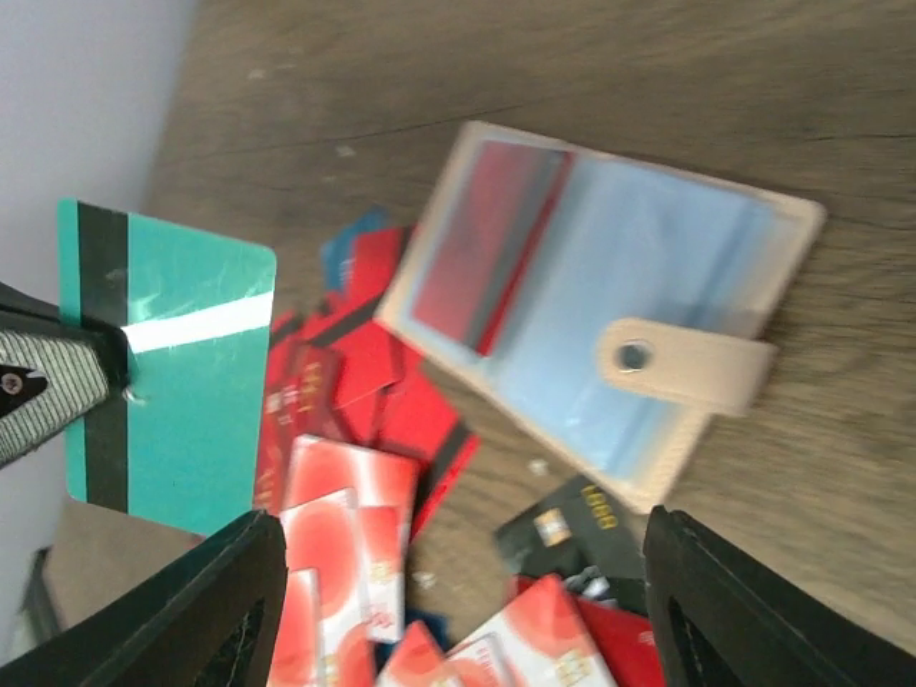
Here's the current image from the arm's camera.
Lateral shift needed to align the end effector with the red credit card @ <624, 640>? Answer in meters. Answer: That's 0.050 meters to the right.
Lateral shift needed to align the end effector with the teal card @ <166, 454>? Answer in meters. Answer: That's 0.080 meters to the left.
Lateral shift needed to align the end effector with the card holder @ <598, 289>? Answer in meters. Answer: That's 0.046 meters to the right.
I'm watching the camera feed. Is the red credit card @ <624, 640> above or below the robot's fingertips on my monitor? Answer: In the photo, the red credit card @ <624, 640> is below the robot's fingertips.
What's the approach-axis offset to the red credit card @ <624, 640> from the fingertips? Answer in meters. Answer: Estimated 0.045 meters.
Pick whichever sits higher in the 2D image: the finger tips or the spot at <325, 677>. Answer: The finger tips are higher in the 2D image.
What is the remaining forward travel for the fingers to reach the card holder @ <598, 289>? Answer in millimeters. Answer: I'd say 111 millimeters.
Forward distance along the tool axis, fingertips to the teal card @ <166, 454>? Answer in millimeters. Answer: 51 millimeters from the fingertips.
